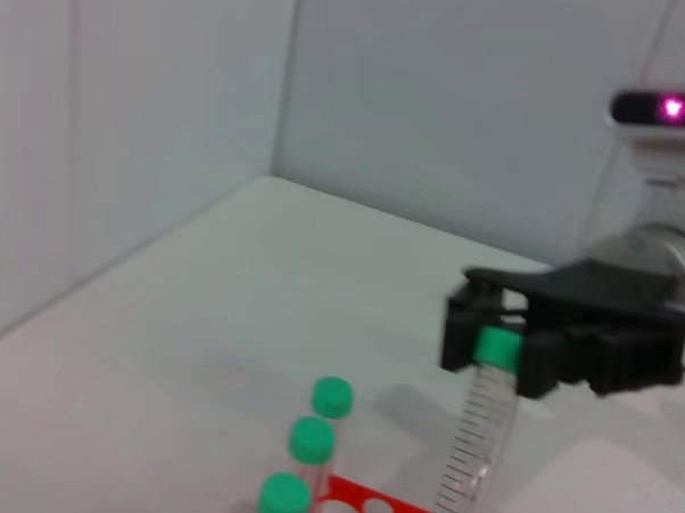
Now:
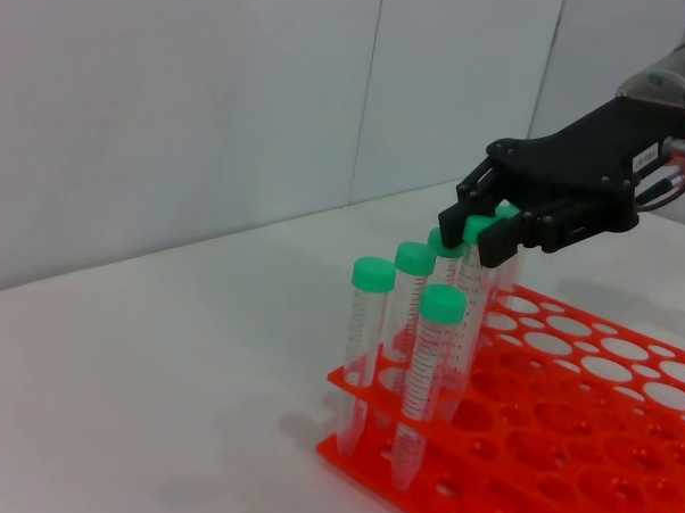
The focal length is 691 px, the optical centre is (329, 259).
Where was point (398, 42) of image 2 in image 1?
[121, 75]
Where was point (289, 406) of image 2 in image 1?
out of view
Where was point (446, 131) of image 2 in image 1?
[196, 161]
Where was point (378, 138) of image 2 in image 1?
[108, 198]
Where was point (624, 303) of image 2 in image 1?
[424, 394]
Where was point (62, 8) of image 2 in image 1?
out of view
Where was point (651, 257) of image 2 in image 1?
[434, 301]
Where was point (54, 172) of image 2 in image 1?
out of view
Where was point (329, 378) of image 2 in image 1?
out of view
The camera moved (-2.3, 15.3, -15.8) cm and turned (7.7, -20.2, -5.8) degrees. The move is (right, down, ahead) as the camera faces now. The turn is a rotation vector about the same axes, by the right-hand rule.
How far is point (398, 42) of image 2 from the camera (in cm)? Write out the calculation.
In image 1: (121, 75)
Lens distortion: small
With the camera's turn undone = (121, 75) rotated by (-7.7, 20.2, 5.8) degrees = (386, 170)
Shift in y = 170 - 42 = 128 px
Pixels from centre = 170 - 259 = -89 px
Depth = (focal length × move down - pixels from centre × move ahead) / shift = (691 × 15.3 - (-89) × (-15.8)) / 128 = (10572.3 - 1406.2) / 128 = 9166.1 / 128 = 71.6 cm
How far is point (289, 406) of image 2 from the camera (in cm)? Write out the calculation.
In image 1: out of view, so can't triangulate
Depth ≈ 41.2 cm
